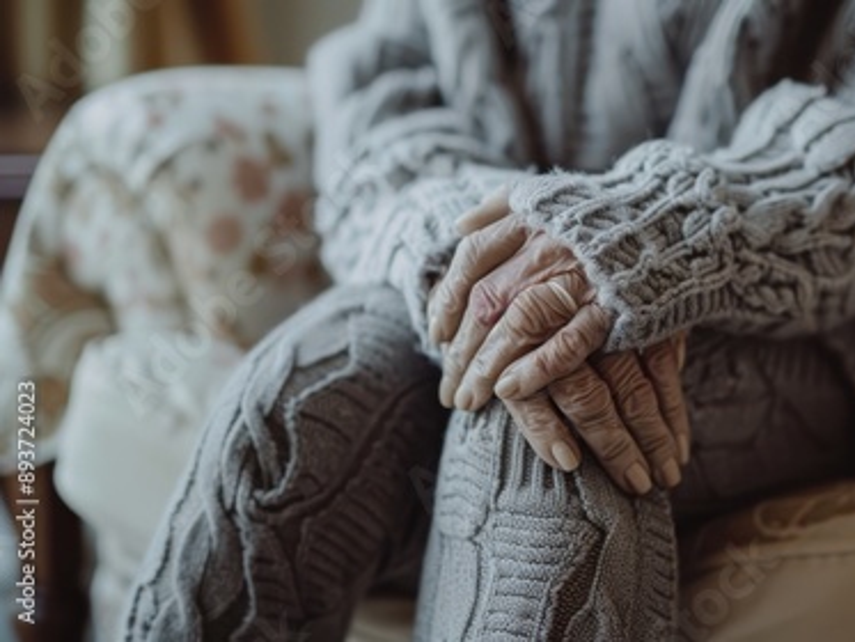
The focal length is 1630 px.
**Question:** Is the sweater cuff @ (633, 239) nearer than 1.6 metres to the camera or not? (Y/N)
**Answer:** Y

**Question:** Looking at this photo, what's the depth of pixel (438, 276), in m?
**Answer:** 0.985

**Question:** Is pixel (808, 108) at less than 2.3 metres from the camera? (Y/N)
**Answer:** Y

